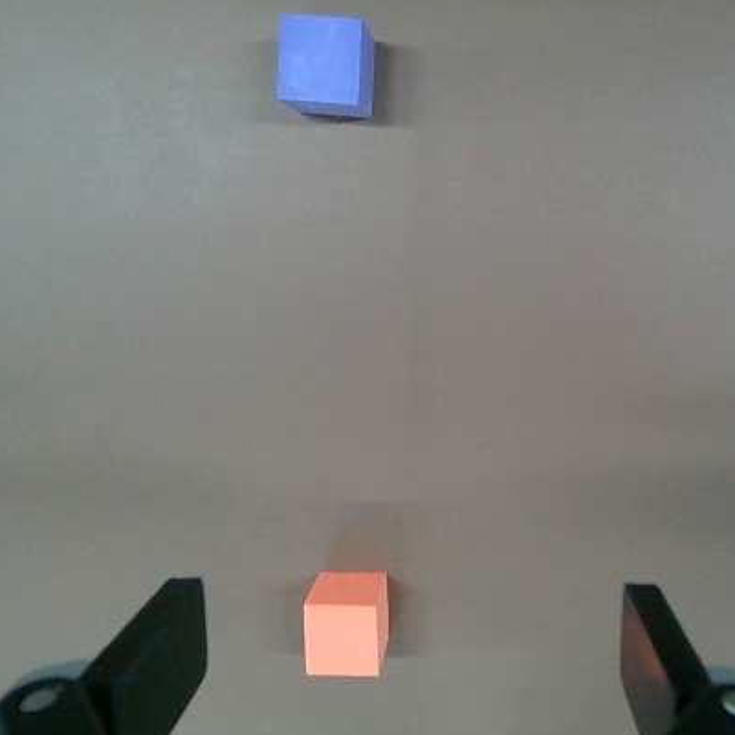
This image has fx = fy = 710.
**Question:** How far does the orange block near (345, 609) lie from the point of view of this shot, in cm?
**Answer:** 57.8cm.

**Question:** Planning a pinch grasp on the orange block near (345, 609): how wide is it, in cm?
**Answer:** Roughly 6.8cm.

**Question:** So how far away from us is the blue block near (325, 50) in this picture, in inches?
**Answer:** Maybe 20.0in.

